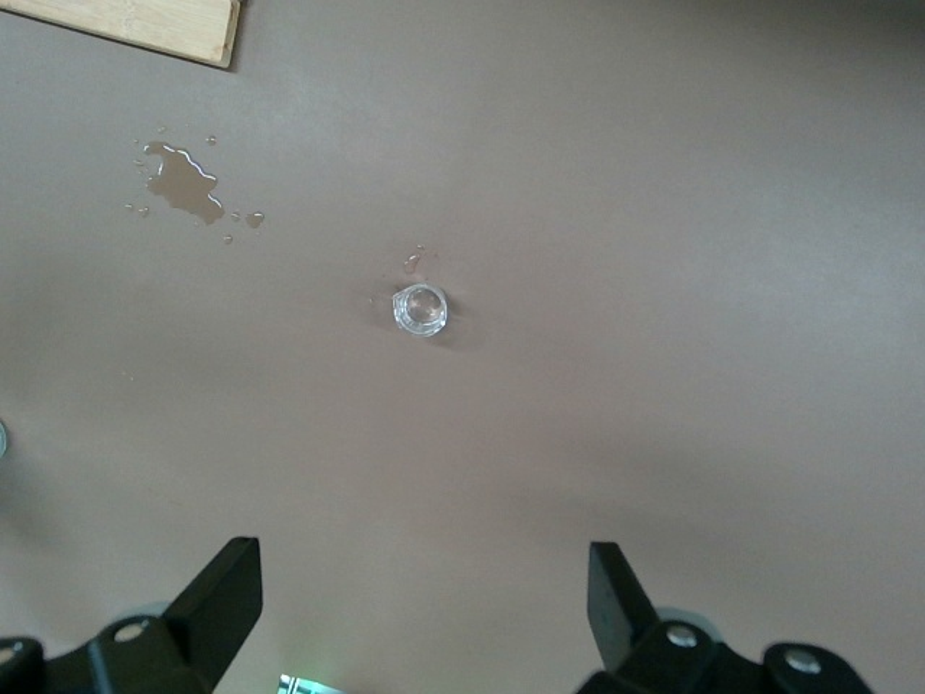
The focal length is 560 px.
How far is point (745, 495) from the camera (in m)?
0.59
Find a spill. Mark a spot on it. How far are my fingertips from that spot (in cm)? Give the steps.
Where the fingertips would meet: at (429, 553), depth: about 16.4 cm
Spill: at (181, 181), depth: about 55.9 cm
Forward = object depth - fingertip depth = 55.9 - 16.4 = 39.5 cm
Right of the fingertips: about -27.6 cm
Down from the fingertips: about -22.9 cm
Straight-line distance = sqrt(forward^2 + right^2 + down^2) = sqrt(39.5^2 + (-27.6)^2 + (-22.9)^2) = 53.4 cm
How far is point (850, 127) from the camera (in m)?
0.52
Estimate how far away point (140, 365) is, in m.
0.60
